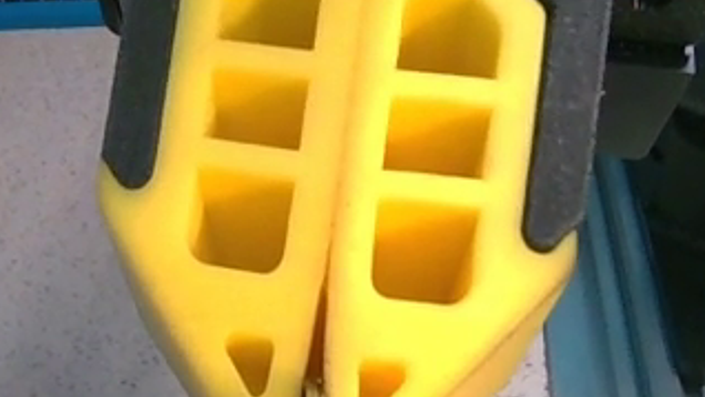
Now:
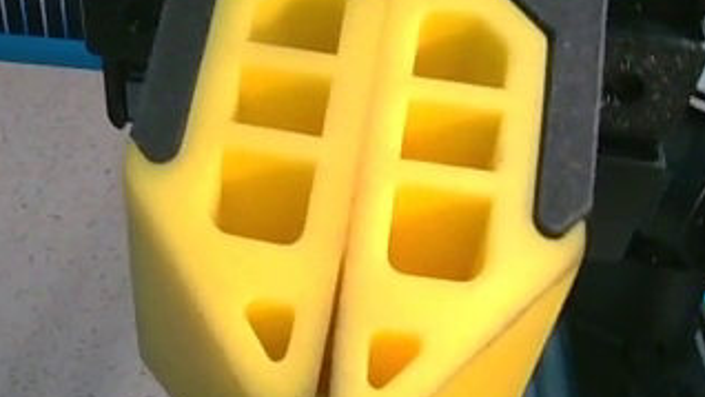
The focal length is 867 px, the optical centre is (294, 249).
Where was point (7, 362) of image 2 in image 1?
[70, 333]
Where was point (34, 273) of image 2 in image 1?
[88, 240]
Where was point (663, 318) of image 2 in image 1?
out of view
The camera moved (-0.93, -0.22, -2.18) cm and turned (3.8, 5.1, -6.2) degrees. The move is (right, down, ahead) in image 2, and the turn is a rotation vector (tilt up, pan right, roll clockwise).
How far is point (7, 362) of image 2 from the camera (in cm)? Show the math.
Match in image 1: (70, 333)
Lens distortion: small
With the camera's turn undone = (70, 333) rotated by (-3.8, -5.1, 6.2) degrees = (-28, 365)
Shift in x = -28 − 7 = -35 px
Pixels from centre = -28 − 294 = -322 px
Depth = (focal length × move right − pixels from centre × move ahead) / shift = (867 × (-0.93) − (-322) × (-2.18)) / (-35) = (-806.31 − 701.96) / (-35) = -1508.27 / (-35) = 43.1 cm
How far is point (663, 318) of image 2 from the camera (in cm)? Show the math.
Match in image 1: out of view, so can't triangulate
Depth ≈ 42.1 cm
